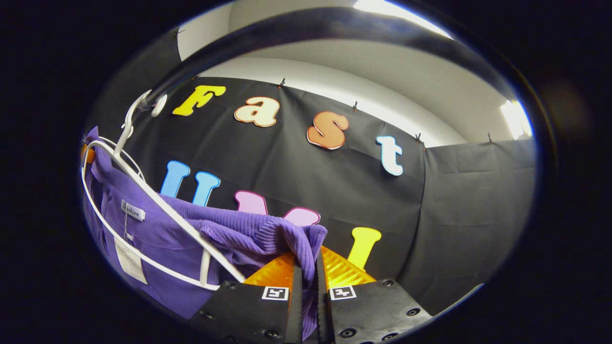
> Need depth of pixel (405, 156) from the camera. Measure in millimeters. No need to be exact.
Around 792 millimeters
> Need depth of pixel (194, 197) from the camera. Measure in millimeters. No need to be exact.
Around 523 millimeters
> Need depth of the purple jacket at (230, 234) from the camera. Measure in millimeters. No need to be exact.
Around 104 millimeters
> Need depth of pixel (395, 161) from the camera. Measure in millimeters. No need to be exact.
Around 745 millimeters
